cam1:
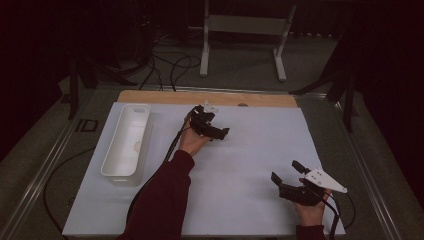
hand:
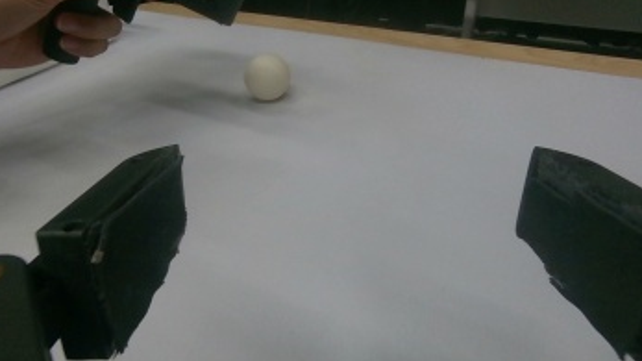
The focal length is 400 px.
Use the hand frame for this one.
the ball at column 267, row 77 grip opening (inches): 1.4
